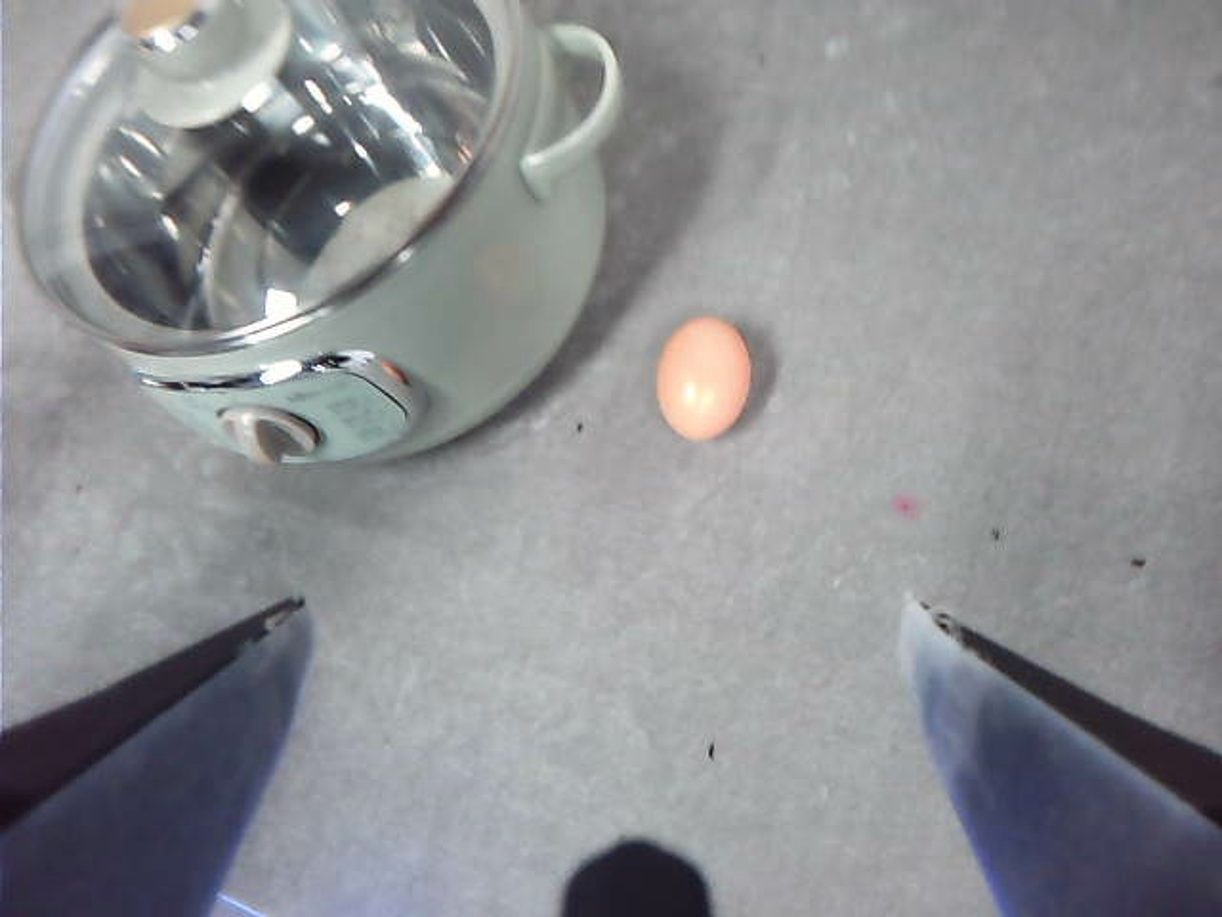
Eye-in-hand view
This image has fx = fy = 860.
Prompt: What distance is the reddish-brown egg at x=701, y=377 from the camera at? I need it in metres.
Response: Approximately 0.376 m.

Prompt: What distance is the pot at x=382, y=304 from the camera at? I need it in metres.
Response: Approximately 0.321 m.

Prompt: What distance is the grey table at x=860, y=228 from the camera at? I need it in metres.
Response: Approximately 0.418 m.

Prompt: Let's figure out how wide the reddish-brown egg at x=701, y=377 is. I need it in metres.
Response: Approximately 0.042 m.

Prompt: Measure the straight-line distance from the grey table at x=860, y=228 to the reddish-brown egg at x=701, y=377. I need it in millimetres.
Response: Approximately 118 mm.

